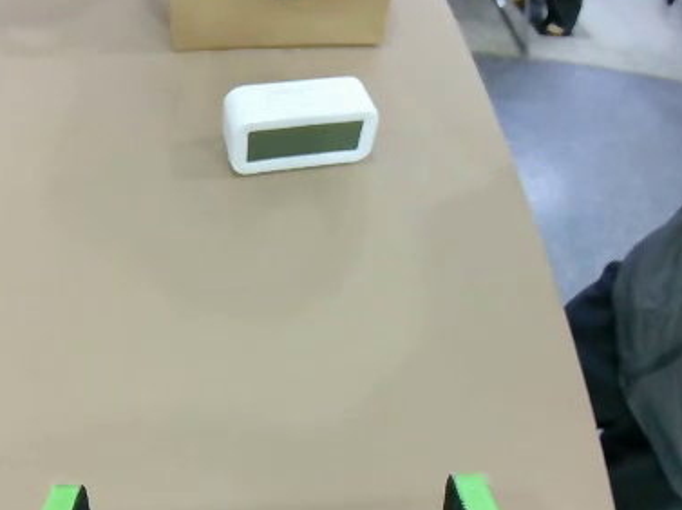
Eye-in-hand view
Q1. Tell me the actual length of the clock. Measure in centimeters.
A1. I'd put the clock at 14 centimetres.

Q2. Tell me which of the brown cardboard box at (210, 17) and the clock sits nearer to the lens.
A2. The clock is closer.

